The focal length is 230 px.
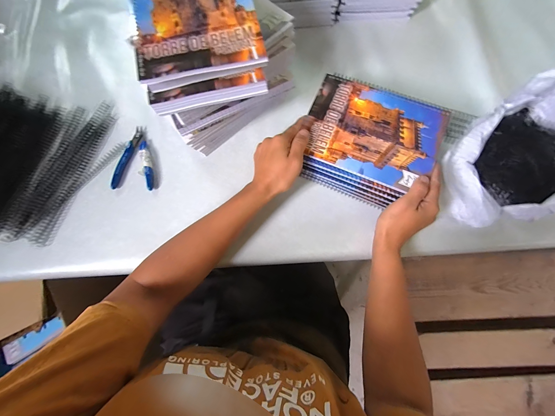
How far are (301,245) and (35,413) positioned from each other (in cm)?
30.9

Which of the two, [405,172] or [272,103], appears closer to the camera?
[405,172]

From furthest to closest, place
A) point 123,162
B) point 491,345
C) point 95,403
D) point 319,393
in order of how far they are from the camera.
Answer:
1. point 491,345
2. point 123,162
3. point 319,393
4. point 95,403

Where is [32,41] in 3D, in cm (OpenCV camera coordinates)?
(-50.6, -34.3, 48.3)

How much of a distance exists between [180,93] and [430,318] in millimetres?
1117

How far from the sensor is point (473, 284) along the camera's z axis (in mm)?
934

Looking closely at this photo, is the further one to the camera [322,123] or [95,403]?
[322,123]

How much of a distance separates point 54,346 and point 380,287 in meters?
0.353

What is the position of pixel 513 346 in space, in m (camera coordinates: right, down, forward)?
(0.868, 0.508, 0.861)

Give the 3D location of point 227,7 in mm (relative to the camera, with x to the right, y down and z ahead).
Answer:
(-60, -241, 281)

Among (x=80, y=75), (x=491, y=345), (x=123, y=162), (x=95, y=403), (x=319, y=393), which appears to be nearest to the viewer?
(x=95, y=403)

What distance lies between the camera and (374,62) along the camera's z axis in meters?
0.455

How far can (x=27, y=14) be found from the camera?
49.0cm

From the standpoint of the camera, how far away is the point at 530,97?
33.4 cm

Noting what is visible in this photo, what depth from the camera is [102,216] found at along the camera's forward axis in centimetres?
38.7

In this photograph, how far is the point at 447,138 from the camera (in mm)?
354

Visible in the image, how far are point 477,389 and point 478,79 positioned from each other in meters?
1.059

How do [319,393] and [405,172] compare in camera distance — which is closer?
[319,393]

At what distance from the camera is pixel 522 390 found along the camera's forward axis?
84.3 centimetres

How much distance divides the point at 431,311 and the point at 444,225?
0.760 meters

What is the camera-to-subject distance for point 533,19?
1.568 ft

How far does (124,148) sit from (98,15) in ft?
1.092

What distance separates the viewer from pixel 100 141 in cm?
42.8
